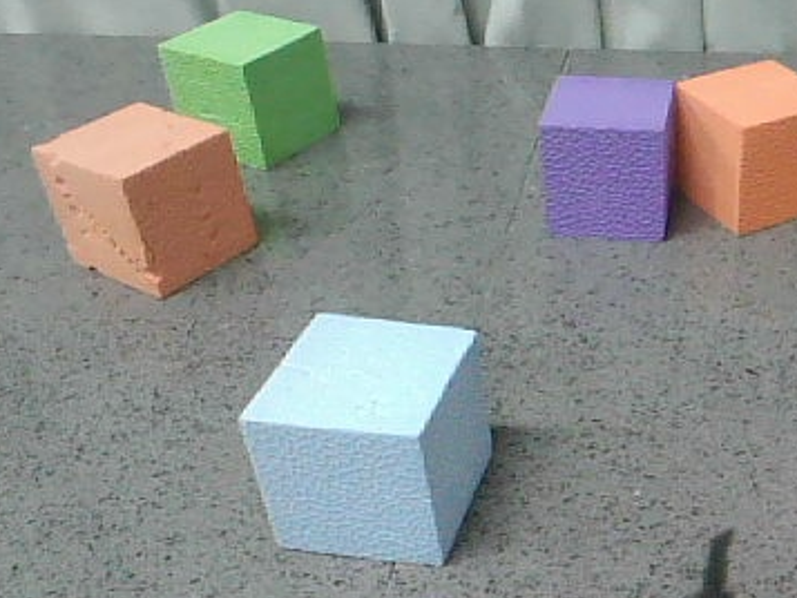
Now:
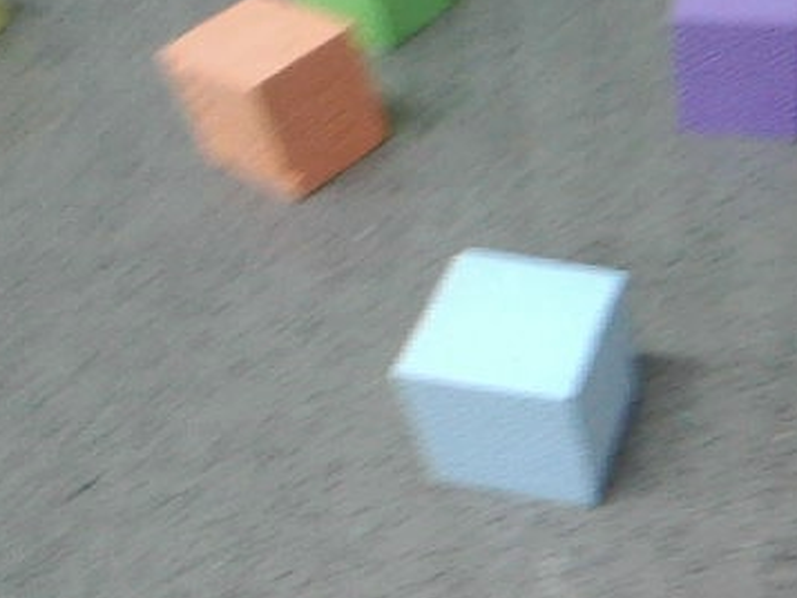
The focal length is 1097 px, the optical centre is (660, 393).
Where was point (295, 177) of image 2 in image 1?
[160, 275]
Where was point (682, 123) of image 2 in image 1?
[547, 228]
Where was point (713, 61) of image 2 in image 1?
[574, 167]
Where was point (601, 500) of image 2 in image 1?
[451, 559]
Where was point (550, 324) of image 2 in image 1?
[397, 374]
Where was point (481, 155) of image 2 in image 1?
[350, 256]
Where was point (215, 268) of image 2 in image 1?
[68, 358]
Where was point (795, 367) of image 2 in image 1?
[650, 433]
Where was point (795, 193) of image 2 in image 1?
[654, 285]
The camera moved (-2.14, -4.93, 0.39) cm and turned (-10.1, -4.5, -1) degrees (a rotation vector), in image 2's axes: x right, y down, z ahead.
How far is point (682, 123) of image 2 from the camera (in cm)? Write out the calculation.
Same point in image 1: (547, 228)
Lens distortion: small
With the camera's turn undone = (547, 228) rotated by (10.1, 4.5, 1) degrees = (635, 23)
Shift in y = 23 - 123 = -100 px
Pixels from centre = 23 - 393 = -370 px
Depth = (focal length · move down - pixels from centre · move ahead) / shift = (1097 · (-4.93) - (-370) · 0.39) / (-100) = (-5408.21 - (-144.3)) / (-100) = -5263.91 / (-100) = 52.6 cm
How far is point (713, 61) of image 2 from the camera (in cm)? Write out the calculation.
Same point in image 1: (574, 167)
Lens distortion: small
With the camera's turn undone = (574, 167) rotated by (10.1, 4.5, 1) degrees = (664, -44)
Shift in y = -44 - 61 = -105 px
Pixels from centre = -44 - 393 = -437 px
Depth = (focal length · move down - pixels from centre · move ahead) / shift = (1097 · (-4.93) - (-437) · 0.39) / (-105) = (-5408.21 - (-170.43)) / (-105) = -5237.78 / (-105) = 49.9 cm
